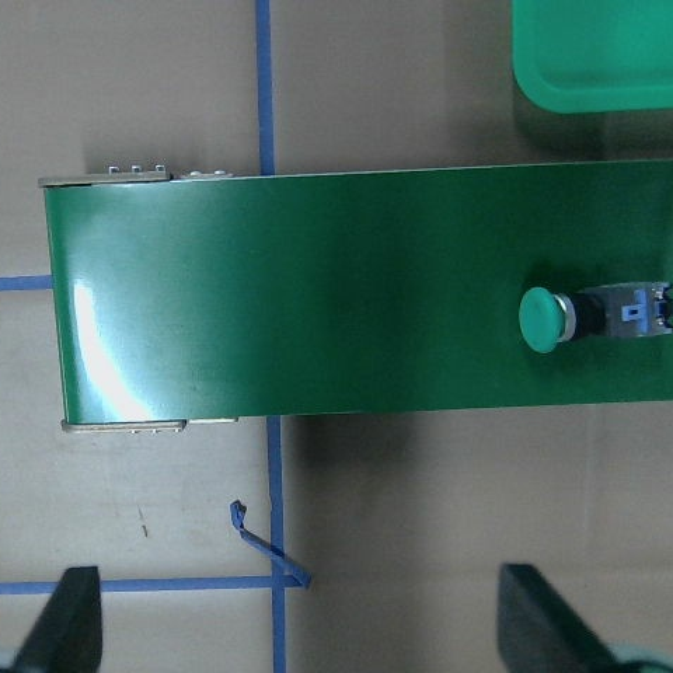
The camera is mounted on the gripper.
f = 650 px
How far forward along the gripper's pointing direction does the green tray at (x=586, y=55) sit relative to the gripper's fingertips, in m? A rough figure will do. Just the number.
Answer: 0.31
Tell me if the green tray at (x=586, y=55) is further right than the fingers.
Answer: yes
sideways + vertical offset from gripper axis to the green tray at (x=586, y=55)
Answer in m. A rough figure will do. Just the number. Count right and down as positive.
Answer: [0.22, -0.22]
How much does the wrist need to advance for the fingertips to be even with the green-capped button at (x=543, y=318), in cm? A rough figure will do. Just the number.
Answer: 22
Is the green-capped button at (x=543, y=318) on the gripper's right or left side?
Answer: right
